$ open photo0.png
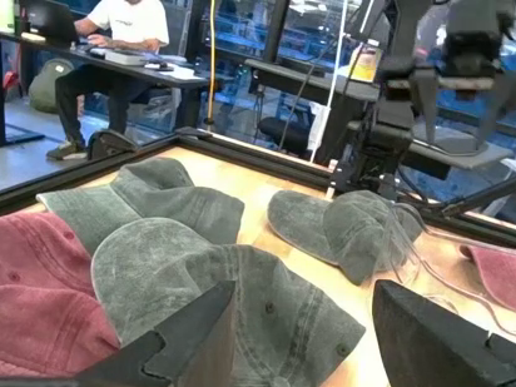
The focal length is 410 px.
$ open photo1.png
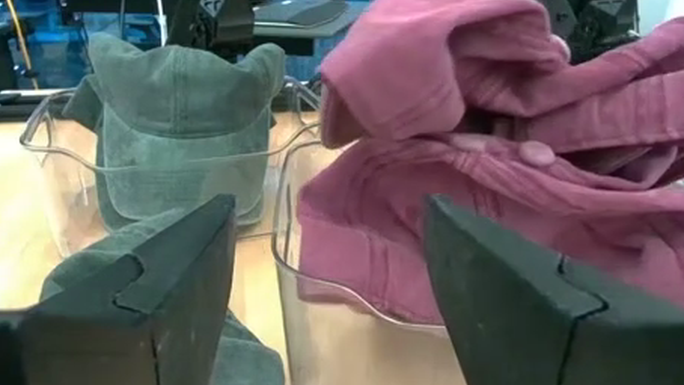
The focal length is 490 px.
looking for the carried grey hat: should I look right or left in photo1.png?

Left

